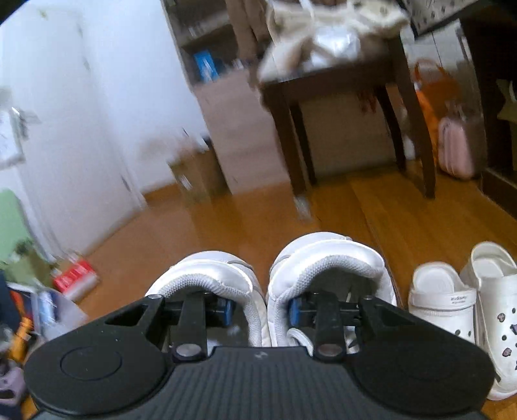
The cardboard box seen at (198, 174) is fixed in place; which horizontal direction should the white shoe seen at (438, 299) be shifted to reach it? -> left
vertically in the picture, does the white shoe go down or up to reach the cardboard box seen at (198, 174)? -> up
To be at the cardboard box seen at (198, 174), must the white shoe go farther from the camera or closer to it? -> farther
